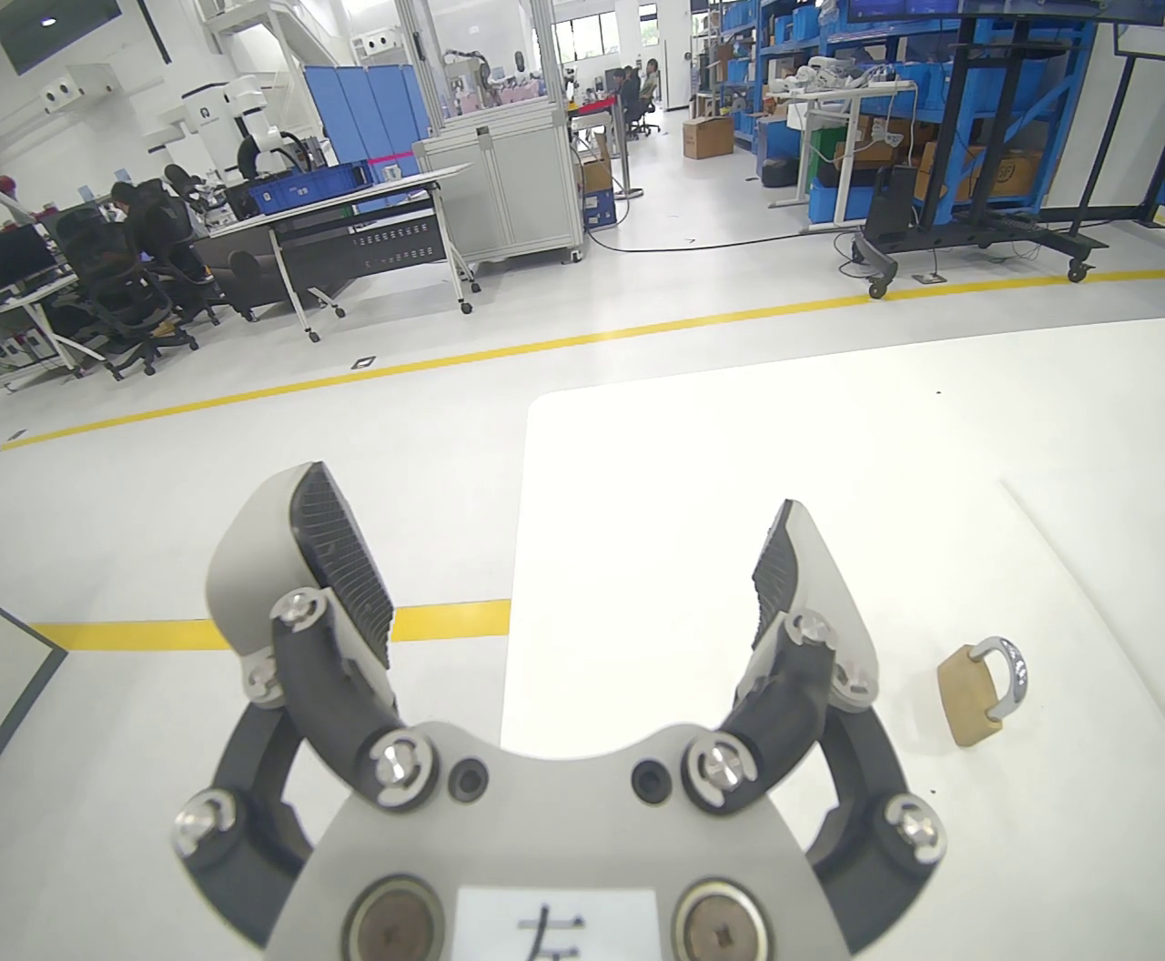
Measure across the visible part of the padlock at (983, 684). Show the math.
Real span ≈ 4.3 cm
Edge pixels: (970, 645), (1000, 730)
Apparent span = √((1000 - 970)² + (730 - 645)²) = 90 px
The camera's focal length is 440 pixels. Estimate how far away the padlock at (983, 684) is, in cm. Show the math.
Depth = focal length · real span / apparent span = 440 · 4.3 / 90 = 21.0 cm
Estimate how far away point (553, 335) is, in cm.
223.6
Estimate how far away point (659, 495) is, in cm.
38.1
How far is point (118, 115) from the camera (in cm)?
364.6
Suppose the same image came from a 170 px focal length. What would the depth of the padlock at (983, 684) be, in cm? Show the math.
Depth = focal length · real span / apparent span = 170 · 4.3 / 90 = 8.1 cm
